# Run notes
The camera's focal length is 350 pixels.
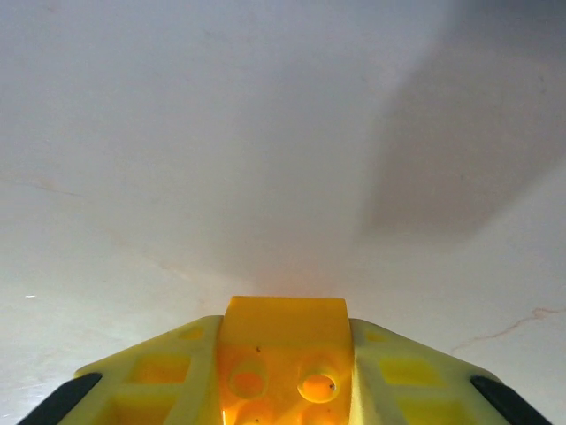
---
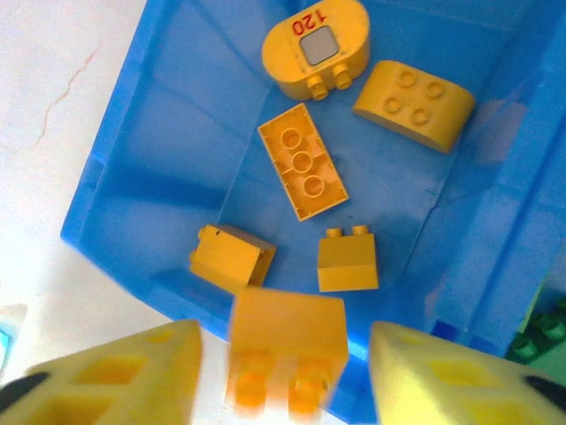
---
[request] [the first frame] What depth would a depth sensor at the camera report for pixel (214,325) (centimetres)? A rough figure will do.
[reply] Roughly 8 centimeters.
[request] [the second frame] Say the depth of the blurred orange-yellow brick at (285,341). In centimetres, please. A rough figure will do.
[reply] Roughly 9 centimeters.
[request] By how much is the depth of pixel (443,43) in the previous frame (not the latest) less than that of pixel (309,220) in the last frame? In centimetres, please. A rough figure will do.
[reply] 14 centimeters.
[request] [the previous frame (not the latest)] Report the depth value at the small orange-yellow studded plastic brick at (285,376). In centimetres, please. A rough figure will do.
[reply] Roughly 8 centimeters.
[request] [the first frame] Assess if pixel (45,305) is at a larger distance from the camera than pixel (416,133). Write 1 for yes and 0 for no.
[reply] 1
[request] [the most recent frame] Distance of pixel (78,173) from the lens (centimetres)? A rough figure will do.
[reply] Roughly 28 centimeters.
